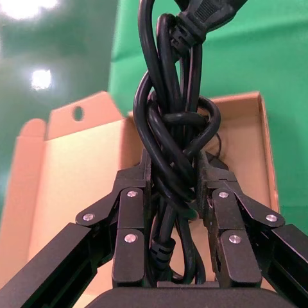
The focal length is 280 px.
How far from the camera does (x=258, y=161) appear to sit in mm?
335

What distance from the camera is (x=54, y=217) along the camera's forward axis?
431 millimetres

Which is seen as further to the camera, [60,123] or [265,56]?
[60,123]

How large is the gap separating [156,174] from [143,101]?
38 mm

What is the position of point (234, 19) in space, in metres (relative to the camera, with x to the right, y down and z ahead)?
(0.121, -0.203, 0.418)

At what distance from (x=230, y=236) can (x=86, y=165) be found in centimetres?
36.4

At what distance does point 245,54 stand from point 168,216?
321 millimetres

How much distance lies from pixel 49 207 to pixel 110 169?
121 mm

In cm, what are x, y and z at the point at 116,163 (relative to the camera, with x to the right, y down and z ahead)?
(-5.6, 1.5, 41.6)

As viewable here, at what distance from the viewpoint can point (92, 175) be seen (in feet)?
1.397

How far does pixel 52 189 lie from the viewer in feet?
1.474

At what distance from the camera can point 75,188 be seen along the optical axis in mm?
432

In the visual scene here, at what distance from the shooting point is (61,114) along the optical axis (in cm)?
49.1

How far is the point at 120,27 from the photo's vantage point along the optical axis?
0.508m

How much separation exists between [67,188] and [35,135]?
130 mm

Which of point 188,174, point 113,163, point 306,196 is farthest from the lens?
point 113,163

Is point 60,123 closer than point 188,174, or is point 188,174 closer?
point 188,174

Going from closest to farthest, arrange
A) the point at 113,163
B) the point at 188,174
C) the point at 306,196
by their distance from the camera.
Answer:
the point at 188,174 < the point at 306,196 < the point at 113,163

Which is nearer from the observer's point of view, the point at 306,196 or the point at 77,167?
the point at 306,196

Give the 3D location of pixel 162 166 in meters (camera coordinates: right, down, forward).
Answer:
(0.004, 0.006, 0.141)

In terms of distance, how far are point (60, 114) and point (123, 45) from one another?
0.540ft

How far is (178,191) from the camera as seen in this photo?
144mm

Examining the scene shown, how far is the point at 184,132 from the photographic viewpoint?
5.93 inches
